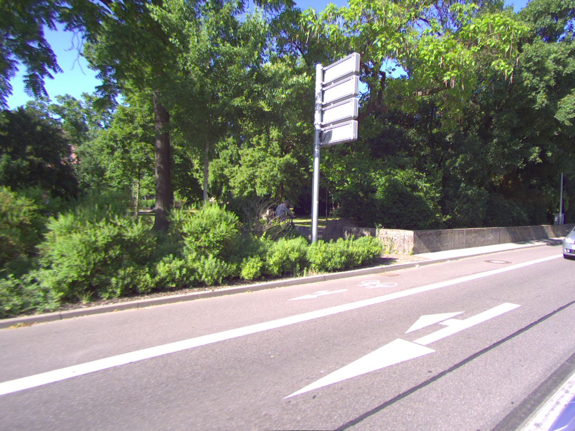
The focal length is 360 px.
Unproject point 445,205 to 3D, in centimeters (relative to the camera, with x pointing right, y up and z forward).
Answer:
(803, 50, 1777)

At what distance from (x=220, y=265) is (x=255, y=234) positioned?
1.80m

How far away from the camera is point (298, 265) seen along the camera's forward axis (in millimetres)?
8211

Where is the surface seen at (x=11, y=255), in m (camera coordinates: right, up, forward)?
(-4.72, -0.66, 6.40)

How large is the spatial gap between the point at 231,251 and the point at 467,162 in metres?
14.6

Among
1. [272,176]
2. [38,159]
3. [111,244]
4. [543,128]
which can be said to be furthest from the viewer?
[38,159]

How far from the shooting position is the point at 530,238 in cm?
1853

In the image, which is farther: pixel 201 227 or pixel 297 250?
pixel 297 250

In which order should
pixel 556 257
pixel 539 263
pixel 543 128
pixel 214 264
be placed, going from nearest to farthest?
pixel 214 264 → pixel 539 263 → pixel 556 257 → pixel 543 128

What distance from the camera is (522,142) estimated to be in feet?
56.1

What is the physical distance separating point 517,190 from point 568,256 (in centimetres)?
1223

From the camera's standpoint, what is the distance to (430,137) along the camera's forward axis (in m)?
24.1

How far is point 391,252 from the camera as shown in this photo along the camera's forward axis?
1173 cm

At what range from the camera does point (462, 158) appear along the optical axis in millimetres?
17904

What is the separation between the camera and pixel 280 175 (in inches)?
1023

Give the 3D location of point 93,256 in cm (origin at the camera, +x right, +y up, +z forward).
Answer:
(-306, -63, 584)

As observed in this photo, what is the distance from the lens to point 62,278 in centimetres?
566

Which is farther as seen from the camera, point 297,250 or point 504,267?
point 504,267

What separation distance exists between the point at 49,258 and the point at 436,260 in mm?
9940

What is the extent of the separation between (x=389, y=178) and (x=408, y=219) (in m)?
1.69

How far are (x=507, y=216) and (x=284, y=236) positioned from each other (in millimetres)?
16191

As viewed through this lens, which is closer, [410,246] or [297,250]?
[297,250]

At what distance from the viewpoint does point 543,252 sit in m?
13.4
